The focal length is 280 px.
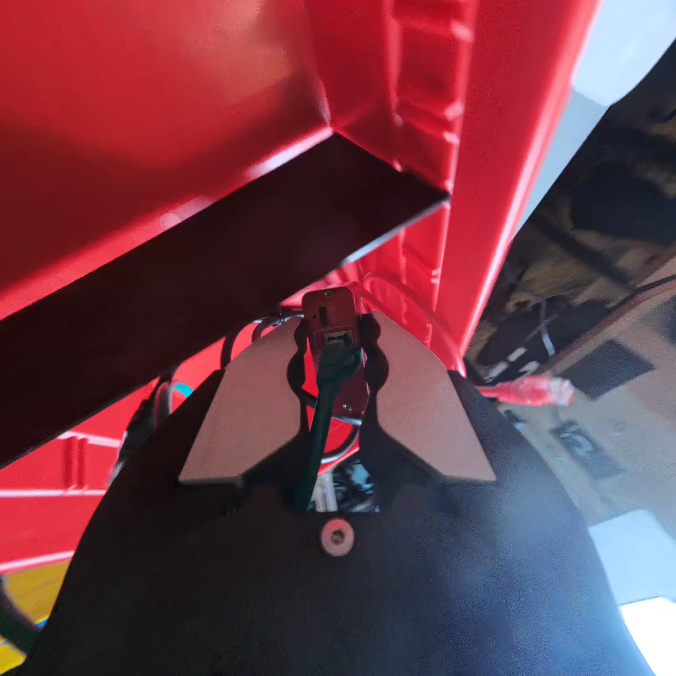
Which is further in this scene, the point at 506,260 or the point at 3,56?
the point at 506,260

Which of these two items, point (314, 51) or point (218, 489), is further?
point (314, 51)

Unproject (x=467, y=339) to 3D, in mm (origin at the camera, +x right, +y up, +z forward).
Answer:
(68, -1, 150)

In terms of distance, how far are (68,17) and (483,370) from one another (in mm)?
2412

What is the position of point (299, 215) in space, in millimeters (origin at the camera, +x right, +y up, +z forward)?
(-16, 50, 115)

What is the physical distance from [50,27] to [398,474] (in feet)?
0.529

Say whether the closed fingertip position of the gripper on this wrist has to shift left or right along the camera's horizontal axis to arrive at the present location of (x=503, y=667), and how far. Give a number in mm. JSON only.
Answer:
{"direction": "right", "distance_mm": 22}

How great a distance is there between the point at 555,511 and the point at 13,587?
397 mm

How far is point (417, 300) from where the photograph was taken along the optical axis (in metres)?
0.161

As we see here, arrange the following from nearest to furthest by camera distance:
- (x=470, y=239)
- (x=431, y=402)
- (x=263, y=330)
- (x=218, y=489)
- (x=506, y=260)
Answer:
(x=218, y=489) < (x=431, y=402) < (x=470, y=239) < (x=263, y=330) < (x=506, y=260)

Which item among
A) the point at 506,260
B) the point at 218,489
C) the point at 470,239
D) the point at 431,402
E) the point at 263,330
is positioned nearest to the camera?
the point at 218,489

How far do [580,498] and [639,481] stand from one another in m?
0.841

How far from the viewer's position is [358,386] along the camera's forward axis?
0.134 m

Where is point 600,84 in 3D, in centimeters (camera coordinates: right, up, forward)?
(18.5, 17.8, 19.9)

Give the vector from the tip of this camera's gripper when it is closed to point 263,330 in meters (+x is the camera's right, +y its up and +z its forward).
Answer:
(-0.050, -0.003, 0.047)

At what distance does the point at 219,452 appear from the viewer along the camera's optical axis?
6.8cm

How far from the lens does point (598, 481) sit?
394.0 cm

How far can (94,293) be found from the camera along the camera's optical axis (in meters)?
0.122

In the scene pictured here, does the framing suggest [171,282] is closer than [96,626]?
No

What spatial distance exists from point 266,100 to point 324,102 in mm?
27

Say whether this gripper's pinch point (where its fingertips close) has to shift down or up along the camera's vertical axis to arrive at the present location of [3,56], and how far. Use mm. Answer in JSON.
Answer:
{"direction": "up", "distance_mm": 76}

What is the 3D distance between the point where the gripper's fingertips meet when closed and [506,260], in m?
2.218

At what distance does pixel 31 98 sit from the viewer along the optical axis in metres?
0.092

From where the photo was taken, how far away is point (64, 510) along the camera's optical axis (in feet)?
0.430

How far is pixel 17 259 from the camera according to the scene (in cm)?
12.0

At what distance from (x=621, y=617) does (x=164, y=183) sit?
0.601 ft

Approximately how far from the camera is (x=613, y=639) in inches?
1.64
